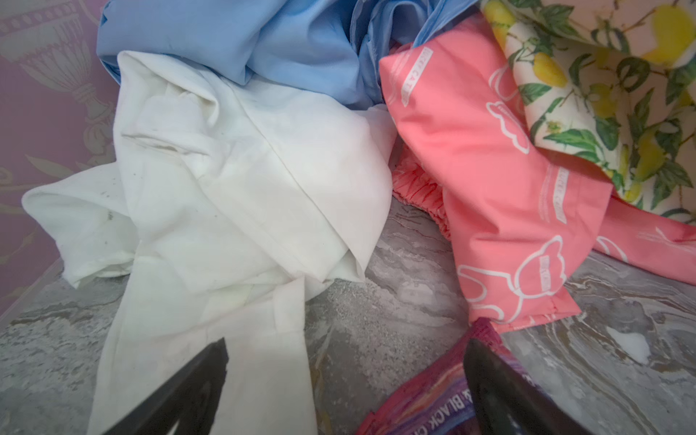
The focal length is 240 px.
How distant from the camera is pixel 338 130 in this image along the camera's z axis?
0.180m

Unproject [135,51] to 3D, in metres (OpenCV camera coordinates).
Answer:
(-0.149, -0.107, 0.173)

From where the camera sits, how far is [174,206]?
5.47 inches

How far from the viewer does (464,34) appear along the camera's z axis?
0.146m

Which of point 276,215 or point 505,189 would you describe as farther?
point 276,215

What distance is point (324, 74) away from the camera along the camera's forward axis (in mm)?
191

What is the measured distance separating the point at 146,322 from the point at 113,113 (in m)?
0.244

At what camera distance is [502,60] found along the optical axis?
14.3 centimetres

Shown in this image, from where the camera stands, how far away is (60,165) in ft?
0.729

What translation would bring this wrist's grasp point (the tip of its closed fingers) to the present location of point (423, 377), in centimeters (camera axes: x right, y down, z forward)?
(4.0, 2.7, 2.9)

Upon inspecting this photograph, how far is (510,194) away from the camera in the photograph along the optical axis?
0.121m

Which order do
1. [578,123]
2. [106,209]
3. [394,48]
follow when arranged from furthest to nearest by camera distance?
[394,48] > [106,209] > [578,123]

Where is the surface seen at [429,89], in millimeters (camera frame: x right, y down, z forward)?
(43, -59, 125)

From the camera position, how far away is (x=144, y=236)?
0.468ft

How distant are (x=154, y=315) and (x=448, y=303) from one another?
18.0 centimetres

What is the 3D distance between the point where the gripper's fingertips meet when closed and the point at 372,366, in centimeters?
5.6

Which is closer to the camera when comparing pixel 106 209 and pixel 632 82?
pixel 632 82

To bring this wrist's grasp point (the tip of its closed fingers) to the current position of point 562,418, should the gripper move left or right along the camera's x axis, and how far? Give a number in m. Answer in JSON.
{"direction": "right", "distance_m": 0.053}

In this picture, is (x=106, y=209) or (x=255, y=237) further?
(x=106, y=209)

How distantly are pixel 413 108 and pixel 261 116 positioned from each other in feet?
0.354

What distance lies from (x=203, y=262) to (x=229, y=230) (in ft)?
0.079

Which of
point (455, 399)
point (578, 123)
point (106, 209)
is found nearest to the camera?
point (455, 399)

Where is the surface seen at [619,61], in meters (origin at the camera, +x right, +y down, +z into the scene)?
(0.152, -0.078, 0.135)

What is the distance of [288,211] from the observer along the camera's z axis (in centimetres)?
15.2

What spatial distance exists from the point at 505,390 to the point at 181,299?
0.537 ft

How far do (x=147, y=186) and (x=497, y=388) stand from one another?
181mm

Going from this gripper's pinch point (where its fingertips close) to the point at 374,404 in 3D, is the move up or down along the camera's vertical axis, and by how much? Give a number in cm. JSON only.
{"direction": "down", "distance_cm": 4.2}
